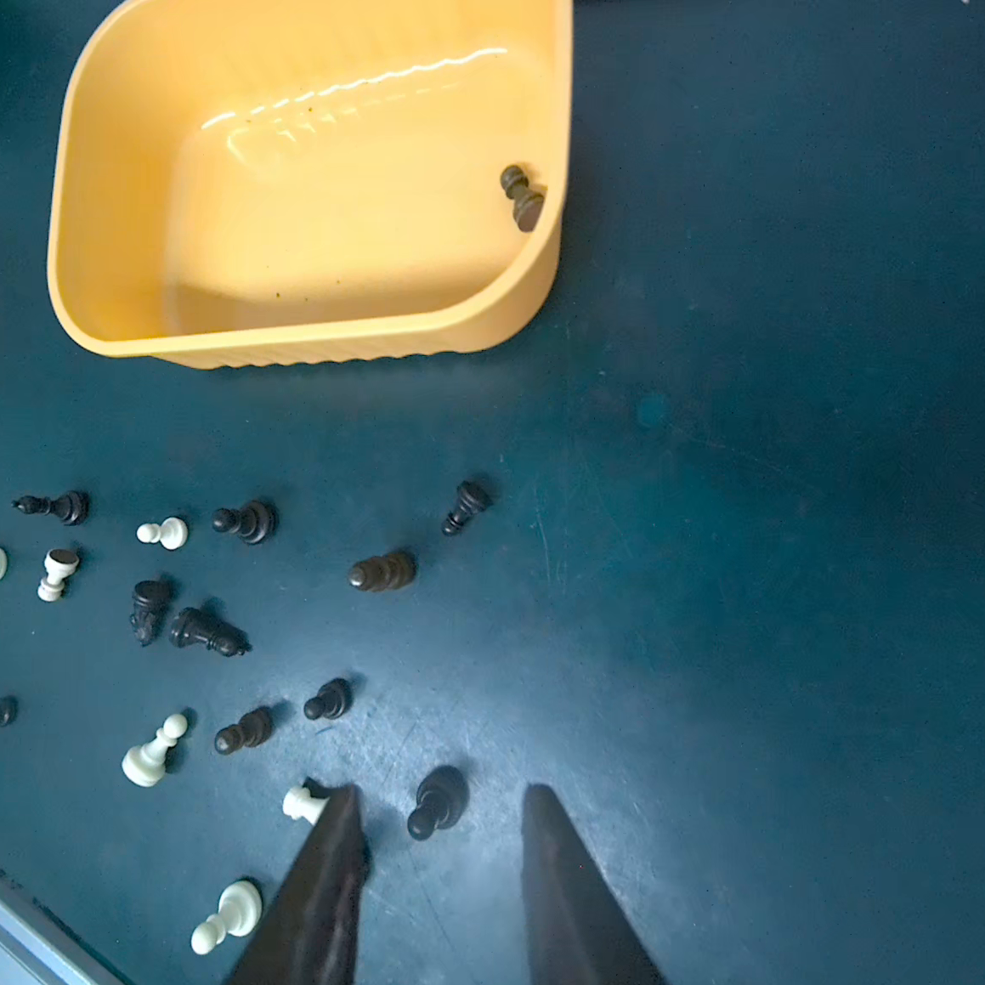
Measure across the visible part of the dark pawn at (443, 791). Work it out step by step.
Real span ≈ 3.3 cm
Endpoints: (428, 837), (452, 766)
Span in the image = √((452 - 428)² + (837 - 766)²) = 75 px
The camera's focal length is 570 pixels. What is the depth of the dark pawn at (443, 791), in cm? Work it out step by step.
Depth = focal length · real span / span in the image = 570 · 3.3 / 75 = 25.1 cm
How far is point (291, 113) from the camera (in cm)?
31.9
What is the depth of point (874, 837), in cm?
20.4
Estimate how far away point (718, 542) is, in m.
0.230
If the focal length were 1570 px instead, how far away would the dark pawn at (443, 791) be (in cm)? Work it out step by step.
Depth = focal length · real span / span in the image = 1570 · 3.3 / 75 = 69.1 cm
